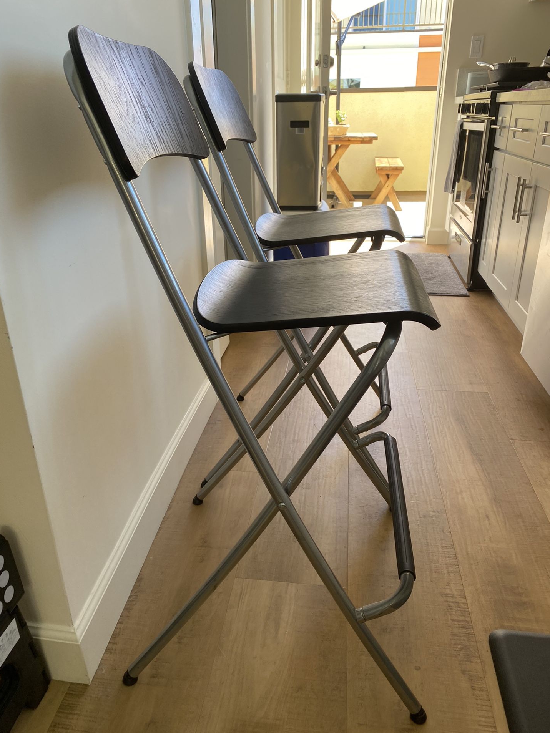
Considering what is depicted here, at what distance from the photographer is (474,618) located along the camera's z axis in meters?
0.98

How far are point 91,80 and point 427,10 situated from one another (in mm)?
8500

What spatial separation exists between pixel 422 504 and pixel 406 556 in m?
0.43

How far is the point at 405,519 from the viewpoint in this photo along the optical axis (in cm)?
97

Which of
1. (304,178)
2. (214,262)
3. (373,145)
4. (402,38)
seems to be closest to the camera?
(214,262)

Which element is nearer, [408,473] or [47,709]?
[47,709]

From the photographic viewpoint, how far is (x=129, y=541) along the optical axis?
1022mm

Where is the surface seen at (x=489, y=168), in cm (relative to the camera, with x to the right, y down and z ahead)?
(103, -94, 259)

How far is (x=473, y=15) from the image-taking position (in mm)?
3275

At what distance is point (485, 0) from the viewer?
3.24m

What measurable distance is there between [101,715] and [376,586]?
1.72 ft

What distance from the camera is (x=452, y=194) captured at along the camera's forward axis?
11.0 feet

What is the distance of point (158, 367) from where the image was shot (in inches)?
47.9

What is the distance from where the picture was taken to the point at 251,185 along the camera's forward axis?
227cm

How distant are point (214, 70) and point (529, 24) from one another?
2870mm

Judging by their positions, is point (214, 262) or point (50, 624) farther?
point (214, 262)

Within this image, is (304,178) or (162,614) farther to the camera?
(304,178)

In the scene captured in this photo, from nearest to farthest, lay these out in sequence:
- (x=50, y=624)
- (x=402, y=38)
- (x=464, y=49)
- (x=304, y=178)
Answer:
1. (x=50, y=624)
2. (x=304, y=178)
3. (x=464, y=49)
4. (x=402, y=38)

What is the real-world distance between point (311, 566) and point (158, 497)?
1.20 feet

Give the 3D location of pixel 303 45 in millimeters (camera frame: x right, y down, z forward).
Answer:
(178, -2009, 3393)

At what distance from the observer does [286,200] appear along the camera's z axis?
275 centimetres

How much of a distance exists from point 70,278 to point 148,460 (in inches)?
19.0

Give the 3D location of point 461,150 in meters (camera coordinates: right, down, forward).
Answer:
(1.04, -1.20, 3.02)
